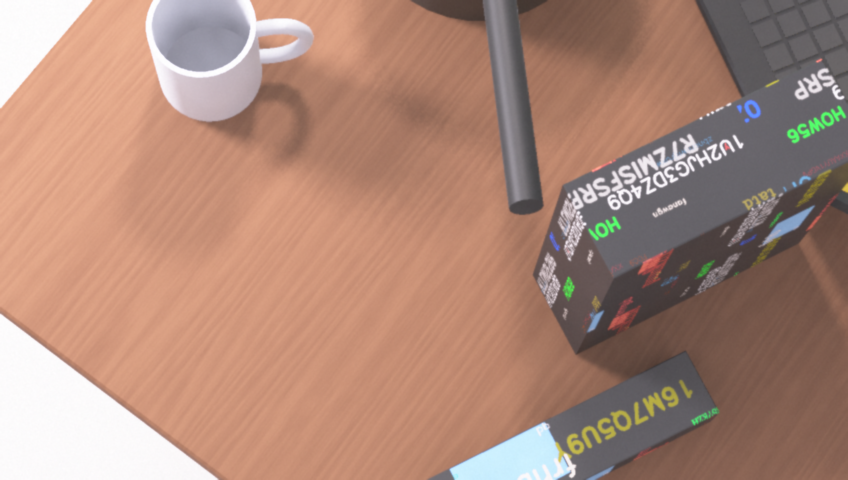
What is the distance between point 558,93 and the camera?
1426mm

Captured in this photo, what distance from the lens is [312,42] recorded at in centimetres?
138.1

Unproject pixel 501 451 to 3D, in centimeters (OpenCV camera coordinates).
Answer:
(5.0, 13.5, 132.4)

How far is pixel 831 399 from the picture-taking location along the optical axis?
1376mm

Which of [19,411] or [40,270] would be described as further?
[19,411]

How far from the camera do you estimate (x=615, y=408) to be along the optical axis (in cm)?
133.4

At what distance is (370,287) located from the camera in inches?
54.58

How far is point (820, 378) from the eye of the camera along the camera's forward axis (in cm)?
138.0

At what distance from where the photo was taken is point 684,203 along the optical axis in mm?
1184

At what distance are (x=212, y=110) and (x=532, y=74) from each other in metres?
0.222

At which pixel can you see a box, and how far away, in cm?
(694, 207), 118.4 cm

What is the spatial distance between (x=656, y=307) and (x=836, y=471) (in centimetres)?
16.2

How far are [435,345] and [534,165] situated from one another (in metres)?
0.159

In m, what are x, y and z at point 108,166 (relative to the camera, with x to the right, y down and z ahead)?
(-0.214, -0.050, 1.403)

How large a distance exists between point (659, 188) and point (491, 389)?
243 mm

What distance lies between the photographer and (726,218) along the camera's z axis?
118.3 cm

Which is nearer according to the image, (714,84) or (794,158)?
(794,158)

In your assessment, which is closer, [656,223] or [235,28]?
[656,223]
